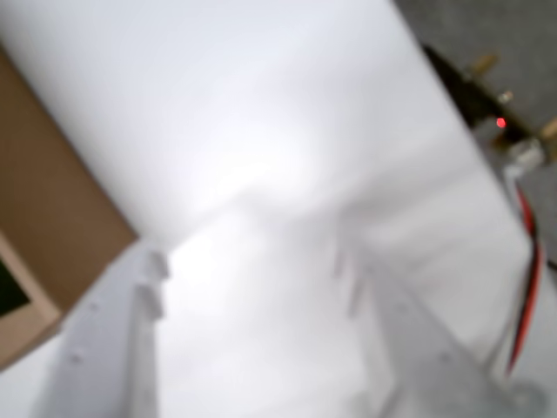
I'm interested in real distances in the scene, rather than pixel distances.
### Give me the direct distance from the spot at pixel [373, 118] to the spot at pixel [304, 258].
roughly 60mm

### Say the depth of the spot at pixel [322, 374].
Its depth is about 301mm.

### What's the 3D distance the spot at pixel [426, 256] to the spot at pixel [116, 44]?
Best guess: 137mm.

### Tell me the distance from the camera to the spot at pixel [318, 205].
I'd estimate 277mm.

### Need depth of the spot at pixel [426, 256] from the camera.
About 276mm from the camera.

